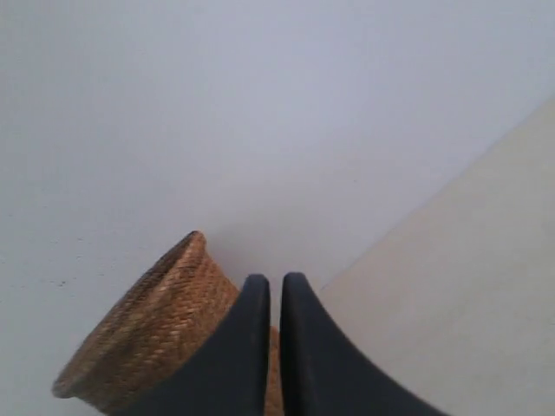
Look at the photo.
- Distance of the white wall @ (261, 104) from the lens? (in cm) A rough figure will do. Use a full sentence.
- The distance between the lens and the white wall @ (261, 104) is 62 centimeters.
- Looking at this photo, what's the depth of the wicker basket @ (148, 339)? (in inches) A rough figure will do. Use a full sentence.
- The camera is separated from the wicker basket @ (148, 339) by 17 inches.
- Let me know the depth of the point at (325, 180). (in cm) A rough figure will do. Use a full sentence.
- From the lens, the point at (325, 180) is about 67 centimeters away.
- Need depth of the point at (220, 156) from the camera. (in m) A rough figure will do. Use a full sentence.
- The point at (220, 156) is at a depth of 0.64 meters.
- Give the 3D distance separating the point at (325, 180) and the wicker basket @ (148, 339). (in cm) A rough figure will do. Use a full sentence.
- Taking depth into account, the point at (325, 180) and the wicker basket @ (148, 339) are 35 centimeters apart.
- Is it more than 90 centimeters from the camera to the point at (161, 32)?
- No.
